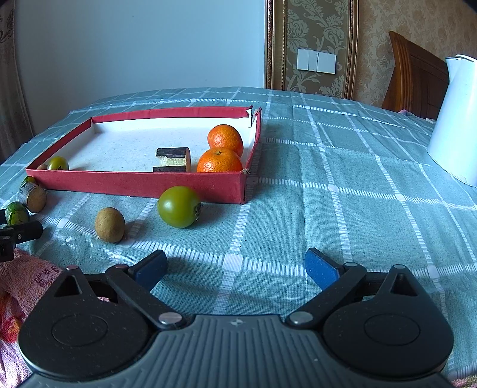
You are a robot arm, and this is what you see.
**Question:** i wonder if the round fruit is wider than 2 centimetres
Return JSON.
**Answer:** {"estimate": true}

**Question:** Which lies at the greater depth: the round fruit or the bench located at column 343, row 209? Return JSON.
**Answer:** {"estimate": "bench"}

